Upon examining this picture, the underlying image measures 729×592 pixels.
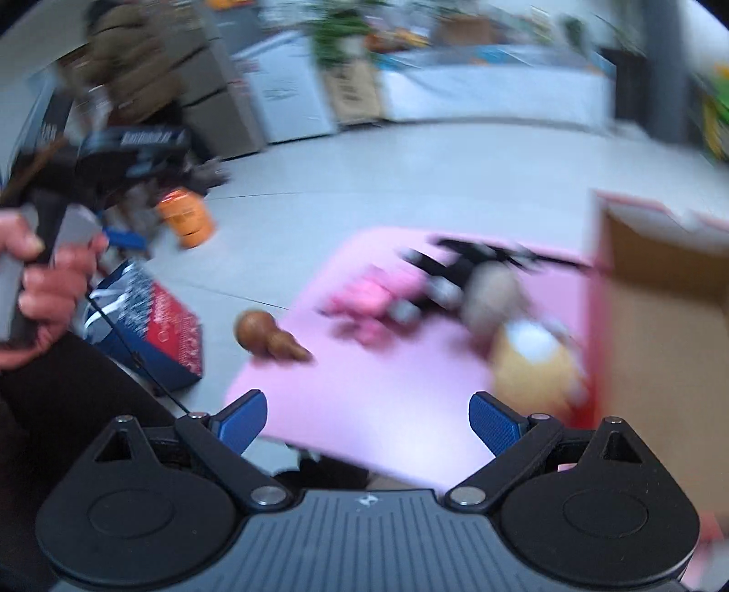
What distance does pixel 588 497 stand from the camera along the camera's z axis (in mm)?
48

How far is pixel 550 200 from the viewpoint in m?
0.955

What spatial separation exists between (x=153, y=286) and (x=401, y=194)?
0.891 metres

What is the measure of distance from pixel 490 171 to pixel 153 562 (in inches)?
53.63

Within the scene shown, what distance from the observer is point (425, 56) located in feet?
4.577

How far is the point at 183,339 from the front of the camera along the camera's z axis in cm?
80.2

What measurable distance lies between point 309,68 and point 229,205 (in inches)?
37.25

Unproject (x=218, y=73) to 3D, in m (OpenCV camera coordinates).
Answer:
(-1.027, -1.653, 1.707)

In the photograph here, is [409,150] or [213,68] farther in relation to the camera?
[213,68]

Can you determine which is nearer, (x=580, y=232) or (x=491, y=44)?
(x=580, y=232)

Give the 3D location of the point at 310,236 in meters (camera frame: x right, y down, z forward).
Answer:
(-0.202, -0.278, 1.162)

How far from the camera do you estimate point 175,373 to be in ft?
2.511

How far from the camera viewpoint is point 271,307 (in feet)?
3.152

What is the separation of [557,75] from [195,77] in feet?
7.660

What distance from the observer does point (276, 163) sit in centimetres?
184.4

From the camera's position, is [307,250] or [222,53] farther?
[222,53]

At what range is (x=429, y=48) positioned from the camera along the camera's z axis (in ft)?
4.527
